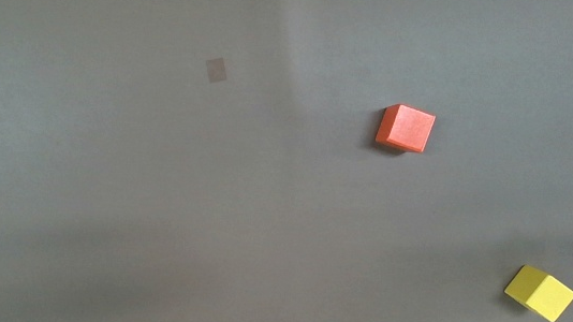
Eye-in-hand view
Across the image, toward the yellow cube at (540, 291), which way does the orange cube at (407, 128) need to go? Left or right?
Right

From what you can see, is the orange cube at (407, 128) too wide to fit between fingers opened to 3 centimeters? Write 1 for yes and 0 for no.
1

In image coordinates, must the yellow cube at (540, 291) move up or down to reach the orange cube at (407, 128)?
Up

